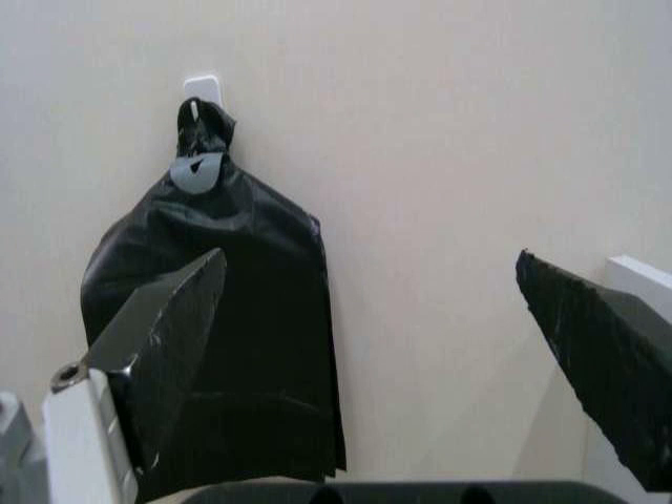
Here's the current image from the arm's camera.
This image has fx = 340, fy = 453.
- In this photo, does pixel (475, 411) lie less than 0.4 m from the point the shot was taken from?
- no
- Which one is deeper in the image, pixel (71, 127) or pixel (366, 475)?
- pixel (366, 475)
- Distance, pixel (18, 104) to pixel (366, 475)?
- roughly 0.677 m
